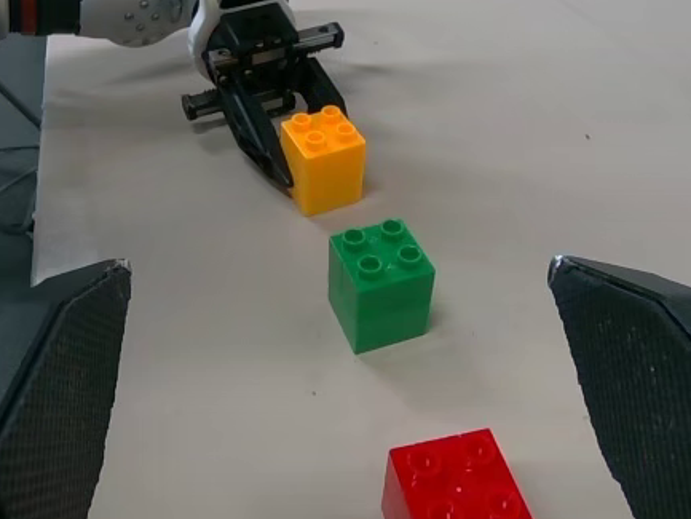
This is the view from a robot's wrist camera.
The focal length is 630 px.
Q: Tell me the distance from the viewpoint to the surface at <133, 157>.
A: 33.2 cm.
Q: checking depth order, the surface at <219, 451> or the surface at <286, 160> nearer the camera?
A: The surface at <219, 451> is closest.
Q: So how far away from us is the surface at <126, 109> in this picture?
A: The surface at <126, 109> sits about 36.7 cm away.
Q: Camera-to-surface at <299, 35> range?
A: Roughly 33.7 cm.
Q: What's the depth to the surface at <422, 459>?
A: It's 17.8 cm away.
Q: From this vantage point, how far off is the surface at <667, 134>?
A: Approximately 35.4 cm.
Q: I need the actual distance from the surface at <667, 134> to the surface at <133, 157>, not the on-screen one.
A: Roughly 28.9 cm.
